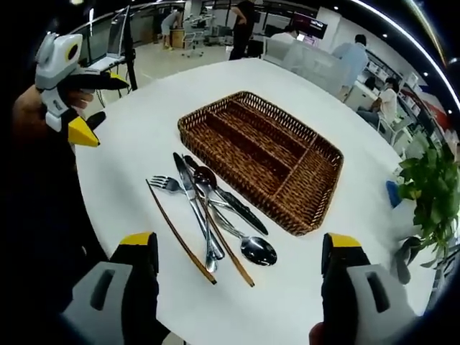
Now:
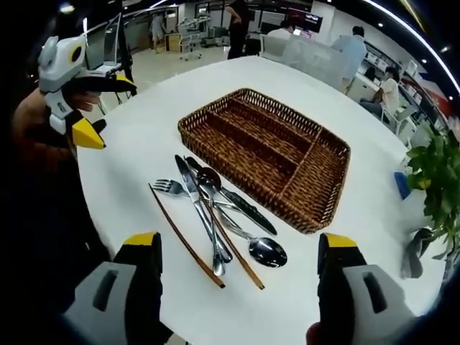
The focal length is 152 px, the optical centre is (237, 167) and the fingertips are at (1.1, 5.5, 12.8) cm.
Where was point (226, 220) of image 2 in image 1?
[220, 219]
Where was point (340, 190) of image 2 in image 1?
[330, 196]
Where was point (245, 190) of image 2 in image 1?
[239, 190]
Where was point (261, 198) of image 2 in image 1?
[254, 199]
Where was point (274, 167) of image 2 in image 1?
[269, 170]
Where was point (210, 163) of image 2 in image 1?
[207, 163]
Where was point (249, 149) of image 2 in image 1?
[245, 151]
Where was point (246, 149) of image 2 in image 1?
[243, 151]
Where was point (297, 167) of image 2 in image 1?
[291, 172]
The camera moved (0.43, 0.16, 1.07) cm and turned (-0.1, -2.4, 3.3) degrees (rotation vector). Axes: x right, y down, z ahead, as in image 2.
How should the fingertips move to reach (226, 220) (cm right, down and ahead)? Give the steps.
Match in image 1: (220, 219)
Lens distortion: small
Without the rotation = (220, 219) rotated by (0.1, 2.4, -3.3) degrees = (229, 219)
Disparity in x = 229 - 226 = 3 px, too small to triangulate
Depth: about 24.0 cm
Right of the camera: about -1.9 cm
Down from the camera: about 8.8 cm
Offset = (right, down, depth) - fingertips = (-1.9, 8.8, 24.0) - (1.1, 5.5, 12.8) = (-3.0, 3.3, 11.2) cm
Would the fingertips close on that exact spot? no
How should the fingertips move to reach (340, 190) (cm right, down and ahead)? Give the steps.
Match in image 1: (330, 196)
Lens distortion: too large to triangulate
Depth: about 23.3 cm
Right of the camera: about 18.9 cm
Down from the camera: about 4.3 cm
Offset = (right, down, depth) - fingertips = (18.9, 4.3, 23.3) - (1.1, 5.5, 12.8) = (17.8, -1.2, 10.5) cm
Would the fingertips close on that exact spot? no
